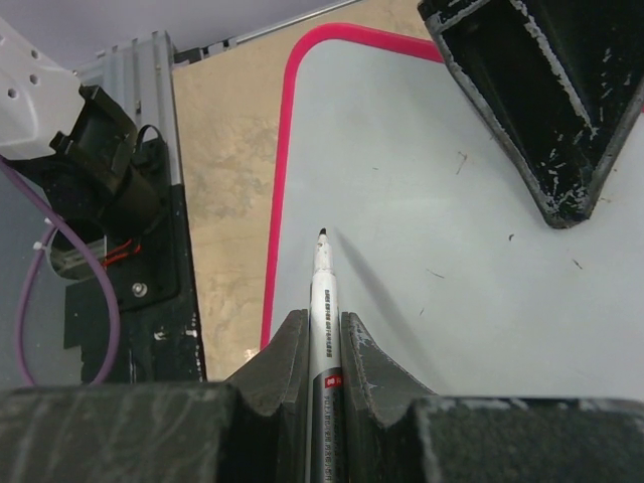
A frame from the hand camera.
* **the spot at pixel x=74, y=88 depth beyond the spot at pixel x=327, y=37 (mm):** 151
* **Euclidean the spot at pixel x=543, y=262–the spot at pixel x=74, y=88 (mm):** 332
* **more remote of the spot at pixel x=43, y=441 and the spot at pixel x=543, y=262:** spot at pixel x=543, y=262
